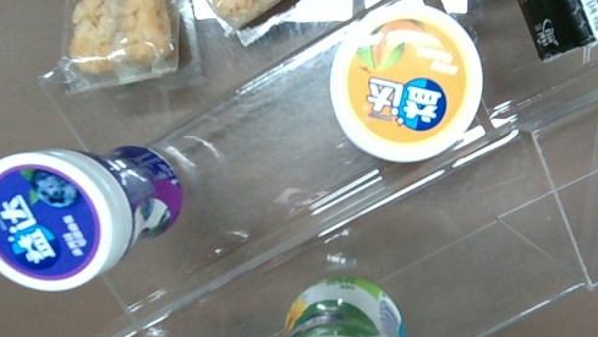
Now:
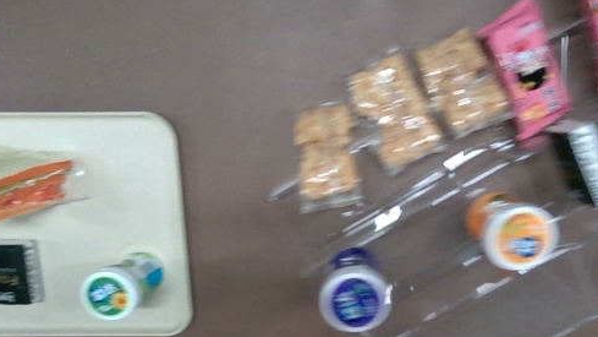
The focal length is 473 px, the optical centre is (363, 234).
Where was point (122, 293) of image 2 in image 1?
out of view
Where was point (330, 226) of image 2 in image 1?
[156, 140]
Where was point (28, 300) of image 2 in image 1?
out of view
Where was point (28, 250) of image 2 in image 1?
out of view
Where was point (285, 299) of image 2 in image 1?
hidden
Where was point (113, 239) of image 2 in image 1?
out of view
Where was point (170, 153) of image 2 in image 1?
out of view
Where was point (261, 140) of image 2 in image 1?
out of view
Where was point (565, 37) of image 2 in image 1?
out of view
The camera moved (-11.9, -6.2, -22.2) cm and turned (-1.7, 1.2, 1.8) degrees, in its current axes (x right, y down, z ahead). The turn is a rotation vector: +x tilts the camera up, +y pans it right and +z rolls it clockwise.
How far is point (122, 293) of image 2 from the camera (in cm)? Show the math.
Same point in image 1: out of view, so can't triangulate
Depth by eye ≈ 48.2 cm
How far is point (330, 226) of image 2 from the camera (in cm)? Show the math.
Same point in image 1: (156, 140)
Lens distortion: small
With the camera's turn undone = (156, 140) rotated by (1.7, -1.2, -1.8) degrees = (140, 131)
Parallax in x = 140 − 330 = -190 px
Pixels from centre = 140 − 363 = -223 px
Depth = (focal length × move right − pixels from centre × move ahead) / parallax = (473 × (-11.9) − (-223) × (-22.2)) / (-190) = (-5628.7 − 4950.6) / (-190) = -10579.3 / (-190) = 55.7 cm
